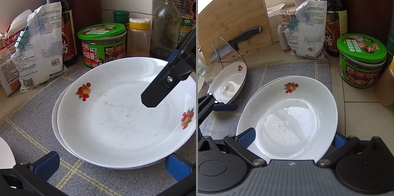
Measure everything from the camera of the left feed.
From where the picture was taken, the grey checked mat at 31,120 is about 25 cm away.
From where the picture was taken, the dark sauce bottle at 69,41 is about 34 cm away.
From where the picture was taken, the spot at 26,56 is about 29 cm away.
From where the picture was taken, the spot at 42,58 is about 30 cm away.
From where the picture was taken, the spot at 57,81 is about 32 cm away.
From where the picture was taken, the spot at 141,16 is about 36 cm away.
